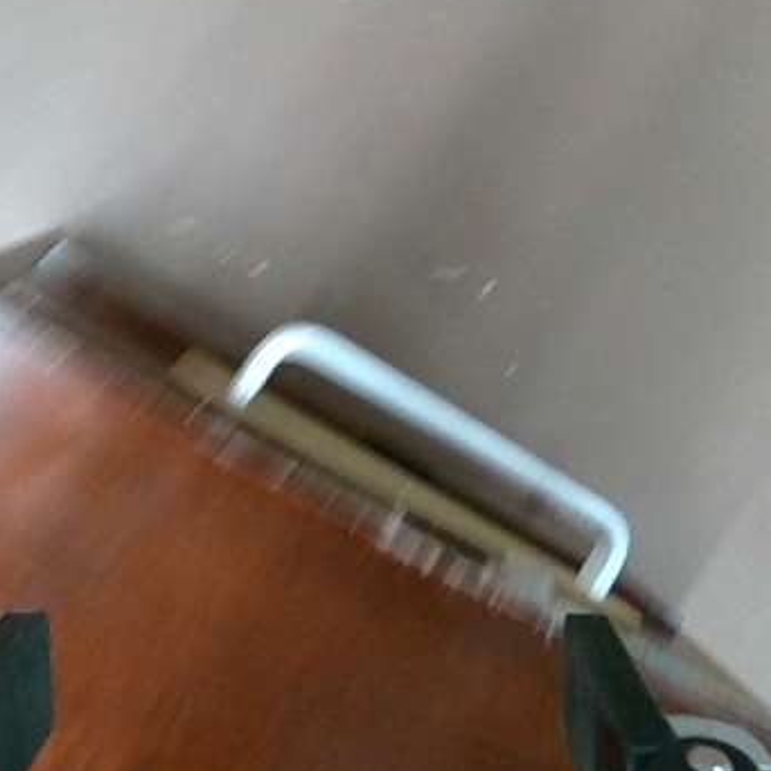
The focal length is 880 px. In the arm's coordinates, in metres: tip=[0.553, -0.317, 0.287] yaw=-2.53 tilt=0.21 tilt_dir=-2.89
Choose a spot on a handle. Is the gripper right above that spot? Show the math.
Handle: pixel (314, 346)
Spot straight below the gripper: (266, 476)
Offset right in the picture ≈ 0.022 m
Offset up in the picture ≈ 0.025 m
Picture right, in the arm's axes = (cos(yaw), sin(yaw)) = (cos(-2.53), sin(-2.53)) = (-0.819, -0.574)
Picture up, in the arm's axes = (-sin(yaw), cos(yaw)) = (0.574, -0.819)
Move = offset right × picture right + offset up × picture up = 0.022 × (-0.819, -0.574) + 0.025 × (0.574, -0.819) = (-0.004, -0.033) m
Target = tip + move = (0.553, -0.317) + (-0.004, -0.033) = (0.549, -0.350) m
Distance to move = √((-0.004)² + (-0.033)²) = 0.033 m
Lined up (within 0.02 m)? 0.033 ≥ 0.02, so no
